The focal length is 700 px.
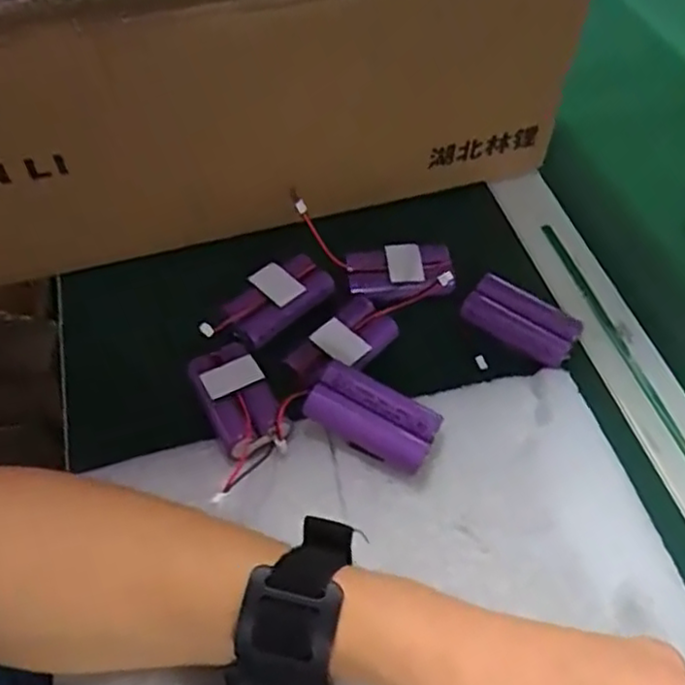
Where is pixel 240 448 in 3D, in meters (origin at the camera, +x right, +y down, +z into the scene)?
(-0.051, 0.053, 0.345)

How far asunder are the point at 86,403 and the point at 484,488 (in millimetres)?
328

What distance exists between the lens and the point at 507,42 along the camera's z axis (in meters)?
0.39

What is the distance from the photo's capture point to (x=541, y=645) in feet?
0.78

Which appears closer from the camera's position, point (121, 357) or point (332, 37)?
point (332, 37)

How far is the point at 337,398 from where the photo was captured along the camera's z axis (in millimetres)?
352

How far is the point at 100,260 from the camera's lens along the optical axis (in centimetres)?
43.6

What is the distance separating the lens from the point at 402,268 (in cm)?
43.3

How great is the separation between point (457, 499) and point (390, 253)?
0.16m

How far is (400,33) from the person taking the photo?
1.184ft

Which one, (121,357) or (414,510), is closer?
(414,510)

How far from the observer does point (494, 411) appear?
1.226 ft

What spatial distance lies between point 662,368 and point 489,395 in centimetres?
11.4

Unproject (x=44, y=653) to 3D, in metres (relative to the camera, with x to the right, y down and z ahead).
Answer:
(-0.117, 0.122, 0.274)

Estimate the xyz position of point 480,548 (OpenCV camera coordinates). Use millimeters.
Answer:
(66, 98, 332)

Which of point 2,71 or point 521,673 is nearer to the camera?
point 521,673

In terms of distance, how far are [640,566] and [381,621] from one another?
14.9cm

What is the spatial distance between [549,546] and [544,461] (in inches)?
1.74

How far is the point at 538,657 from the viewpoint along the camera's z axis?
0.769 ft

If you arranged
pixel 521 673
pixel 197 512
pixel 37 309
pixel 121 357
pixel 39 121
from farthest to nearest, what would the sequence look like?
1. pixel 37 309
2. pixel 121 357
3. pixel 39 121
4. pixel 197 512
5. pixel 521 673

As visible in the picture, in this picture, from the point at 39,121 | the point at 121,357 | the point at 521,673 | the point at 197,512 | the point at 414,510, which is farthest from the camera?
the point at 121,357

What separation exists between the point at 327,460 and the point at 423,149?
0.22 metres

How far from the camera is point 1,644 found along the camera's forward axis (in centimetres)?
27.2
